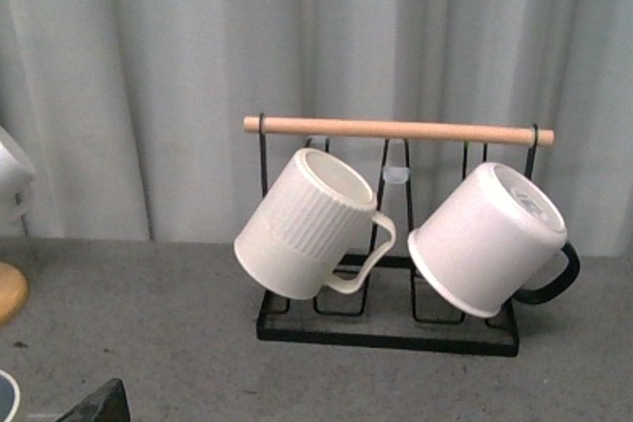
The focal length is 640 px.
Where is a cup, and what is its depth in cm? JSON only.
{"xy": [316, 211], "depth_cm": 47.2}
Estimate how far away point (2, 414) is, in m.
0.380
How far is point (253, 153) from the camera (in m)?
0.555
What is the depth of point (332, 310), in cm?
58.5
